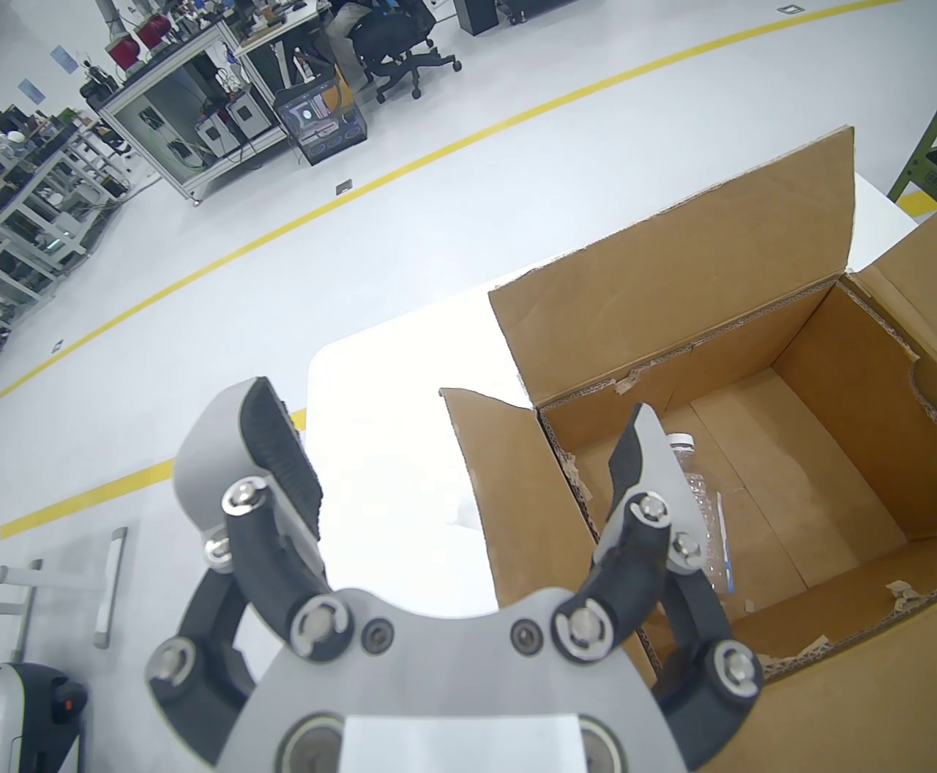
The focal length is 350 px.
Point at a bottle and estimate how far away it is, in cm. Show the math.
Location: (717, 564)
Edge pixels: (685, 433), (728, 592)
Apparent span = √((728 - 685)² + (592 - 433)²) = 165 px
True span ≈ 15.9 cm
Distance = focal length × true span / apparent span = 350 × 15.9 / 165 = 33.7 cm
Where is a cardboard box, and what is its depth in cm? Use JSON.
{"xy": [720, 312], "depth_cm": 29.4}
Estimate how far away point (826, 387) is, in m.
0.344
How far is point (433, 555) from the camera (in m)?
0.451
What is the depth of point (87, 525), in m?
1.553
